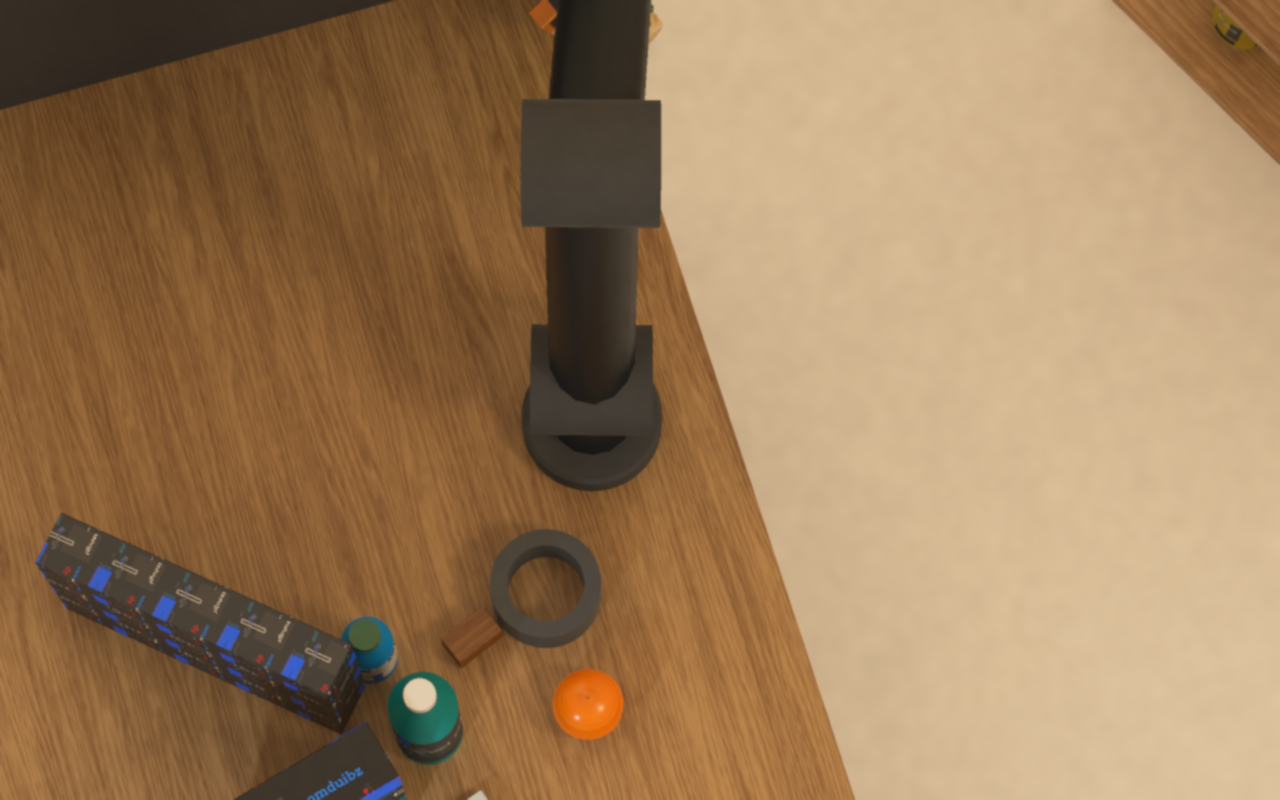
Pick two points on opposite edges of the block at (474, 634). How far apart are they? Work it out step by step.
Physical size ≈ 5.5 cm
Opposite edges: (449, 654), (493, 620)
Size in the image = √((493 - 449)² + (654 - 620)²) = 56 px
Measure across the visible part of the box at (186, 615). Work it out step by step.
Physical size ≈ 33.9 cm
Opposite edges: (42, 550), (360, 695)
Size in the image = √((360 - 42)² + (695 - 550)²) = 349 px
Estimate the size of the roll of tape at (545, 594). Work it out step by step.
Physical size ≈ 11.6 cm
Opposite edges: (545, 529), (545, 647)
Size in the image = 647 - 529 = 118 px
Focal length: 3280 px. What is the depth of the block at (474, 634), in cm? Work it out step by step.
Distance = focal length · physical size / size in the image = 3280 · 5.5 / 56 = 322.1 cm
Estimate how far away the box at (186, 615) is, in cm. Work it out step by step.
Distance = focal length · physical size / size in the image = 3280 · 33.9 / 349 = 318.6 cm
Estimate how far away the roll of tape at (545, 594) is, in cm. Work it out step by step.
Distance = focal length · physical size / size in the image = 3280 · 11.6 / 118 = 322.4 cm
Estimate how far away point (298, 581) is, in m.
3.250
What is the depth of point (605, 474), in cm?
324.9
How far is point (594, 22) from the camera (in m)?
2.822
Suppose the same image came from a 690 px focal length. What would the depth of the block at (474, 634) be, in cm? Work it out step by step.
Distance = focal length · physical size / size in the image = 690 · 5.5 / 56 = 67.8 cm
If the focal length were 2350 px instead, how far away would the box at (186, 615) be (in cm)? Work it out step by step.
Distance = focal length · physical size / size in the image = 2350 · 33.9 / 349 = 228.3 cm
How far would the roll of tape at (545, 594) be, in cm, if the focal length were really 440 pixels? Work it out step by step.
Distance = focal length · physical size / size in the image = 440 · 11.6 / 118 = 43.3 cm
